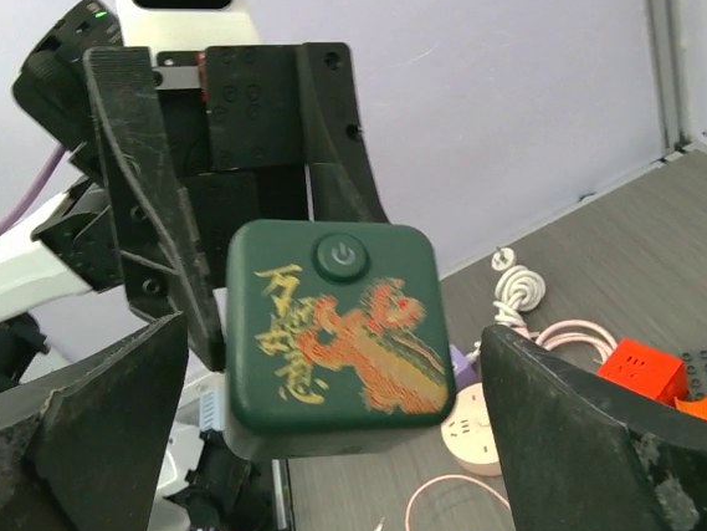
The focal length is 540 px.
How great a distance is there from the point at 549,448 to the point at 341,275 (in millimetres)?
64

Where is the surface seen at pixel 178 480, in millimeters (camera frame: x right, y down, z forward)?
(-180, 221, 545)

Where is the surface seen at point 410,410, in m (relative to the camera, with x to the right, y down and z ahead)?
(0.014, 0.035, 0.129)

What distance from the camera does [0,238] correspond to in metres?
0.371

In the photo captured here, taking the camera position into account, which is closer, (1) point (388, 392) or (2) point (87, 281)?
(1) point (388, 392)

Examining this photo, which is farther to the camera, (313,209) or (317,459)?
(317,459)

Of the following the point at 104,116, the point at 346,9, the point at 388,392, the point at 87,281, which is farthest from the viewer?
the point at 346,9

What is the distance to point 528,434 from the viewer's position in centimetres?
10.7

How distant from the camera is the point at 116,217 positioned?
206mm

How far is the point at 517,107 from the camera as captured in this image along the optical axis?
2.522 feet

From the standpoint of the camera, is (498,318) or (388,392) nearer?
(388,392)

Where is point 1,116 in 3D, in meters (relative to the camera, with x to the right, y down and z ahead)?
(-0.429, -0.182, 0.642)

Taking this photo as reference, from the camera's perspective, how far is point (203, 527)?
0.604 meters

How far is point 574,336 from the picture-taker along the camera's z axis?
0.644 metres

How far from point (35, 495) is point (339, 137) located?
170 mm

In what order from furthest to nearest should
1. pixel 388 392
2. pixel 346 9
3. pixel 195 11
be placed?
pixel 346 9, pixel 195 11, pixel 388 392

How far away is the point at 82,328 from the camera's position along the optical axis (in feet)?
2.709

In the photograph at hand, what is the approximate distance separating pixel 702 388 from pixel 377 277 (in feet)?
1.737

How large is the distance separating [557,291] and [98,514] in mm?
691

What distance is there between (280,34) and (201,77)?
0.481 meters

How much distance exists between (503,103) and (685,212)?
0.279m

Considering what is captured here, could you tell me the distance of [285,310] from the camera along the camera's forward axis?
0.433 ft

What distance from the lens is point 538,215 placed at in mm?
884
